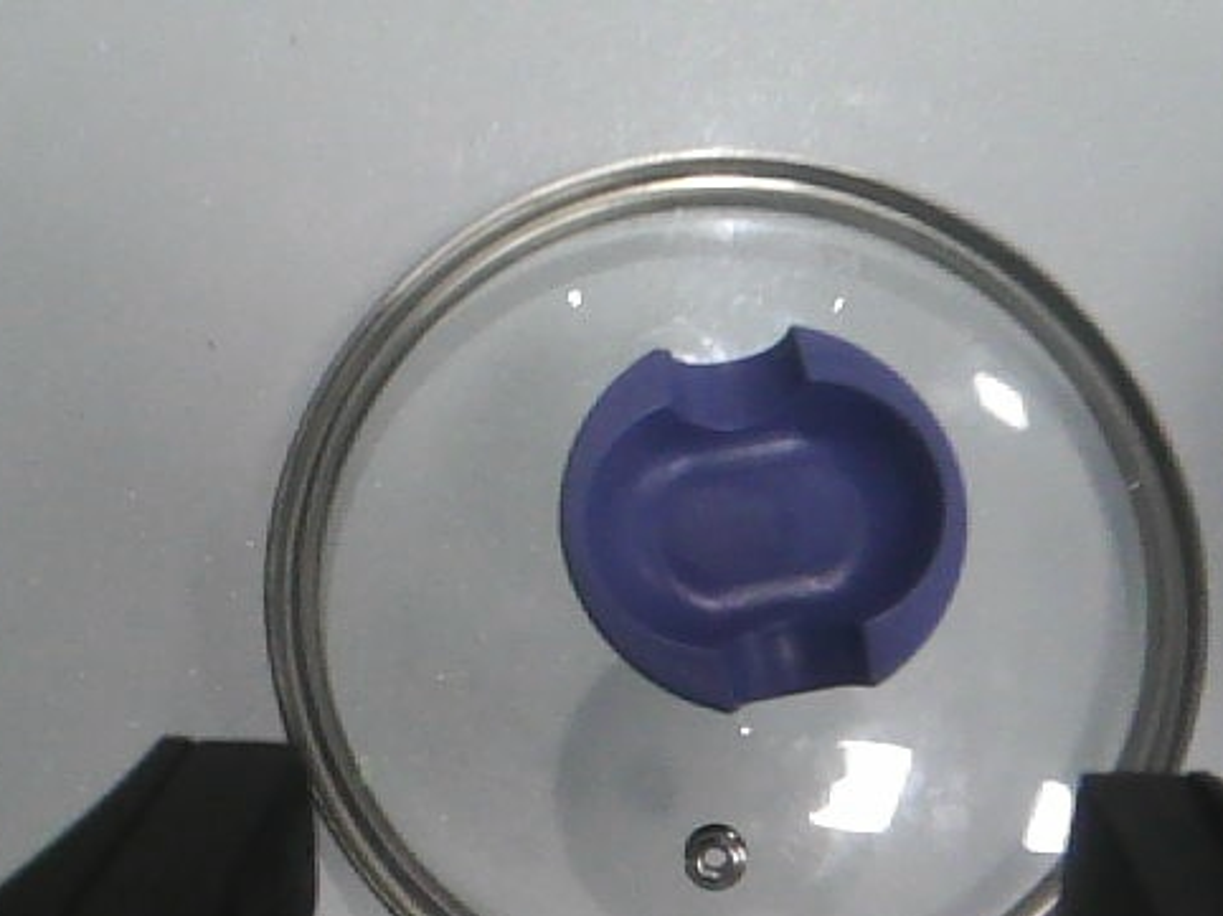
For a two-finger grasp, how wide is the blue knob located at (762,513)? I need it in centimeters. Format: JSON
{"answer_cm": 6.0}
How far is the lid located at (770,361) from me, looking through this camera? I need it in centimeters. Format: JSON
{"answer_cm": 19.5}
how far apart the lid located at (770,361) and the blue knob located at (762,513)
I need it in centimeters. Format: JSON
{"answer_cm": 2.4}
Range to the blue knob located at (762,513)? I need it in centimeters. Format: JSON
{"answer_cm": 19.3}
